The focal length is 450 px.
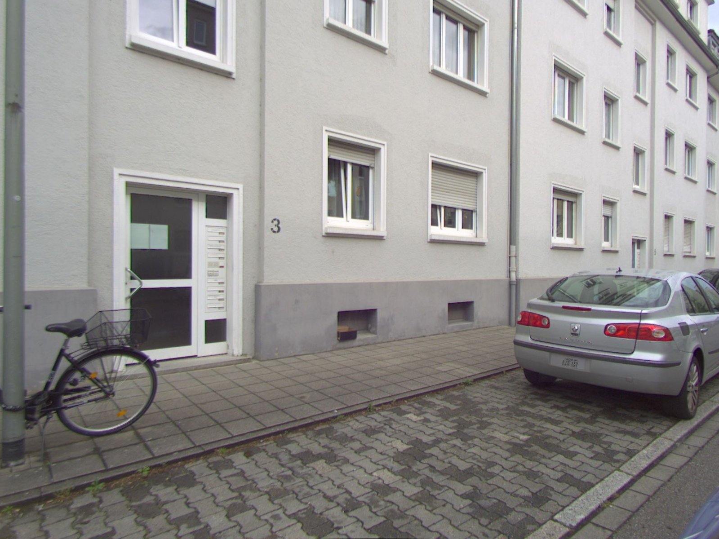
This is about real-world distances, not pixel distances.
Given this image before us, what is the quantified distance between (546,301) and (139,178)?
487cm

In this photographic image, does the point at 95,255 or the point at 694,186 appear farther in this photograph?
the point at 694,186

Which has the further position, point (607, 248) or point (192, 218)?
point (607, 248)

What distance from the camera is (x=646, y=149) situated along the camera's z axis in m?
15.3

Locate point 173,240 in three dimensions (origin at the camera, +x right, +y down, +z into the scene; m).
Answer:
(-2.39, -0.36, 5.82)

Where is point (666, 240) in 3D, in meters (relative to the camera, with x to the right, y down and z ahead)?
(11.40, -1.06, 16.13)

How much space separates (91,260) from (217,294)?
1.60 m

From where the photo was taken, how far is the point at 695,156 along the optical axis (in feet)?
61.6

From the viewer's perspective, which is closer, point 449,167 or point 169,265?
point 169,265

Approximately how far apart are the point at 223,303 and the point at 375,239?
2.67 m

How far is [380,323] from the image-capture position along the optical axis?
24.5 ft

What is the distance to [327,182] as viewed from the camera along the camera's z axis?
24.1 feet

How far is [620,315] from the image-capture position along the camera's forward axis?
4.18 metres

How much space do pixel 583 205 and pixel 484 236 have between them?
14.7ft

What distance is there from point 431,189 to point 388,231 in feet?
4.50

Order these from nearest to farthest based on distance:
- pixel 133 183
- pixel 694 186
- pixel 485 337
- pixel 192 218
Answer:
pixel 133 183, pixel 192 218, pixel 485 337, pixel 694 186

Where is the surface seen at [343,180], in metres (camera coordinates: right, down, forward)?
(-0.27, -1.43, 7.45)

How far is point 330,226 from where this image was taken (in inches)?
272

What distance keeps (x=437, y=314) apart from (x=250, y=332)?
3668 millimetres

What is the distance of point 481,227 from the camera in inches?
374

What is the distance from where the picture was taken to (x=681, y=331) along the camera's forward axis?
4118mm

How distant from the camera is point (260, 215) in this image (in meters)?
6.32

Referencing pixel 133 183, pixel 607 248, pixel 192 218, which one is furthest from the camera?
pixel 607 248
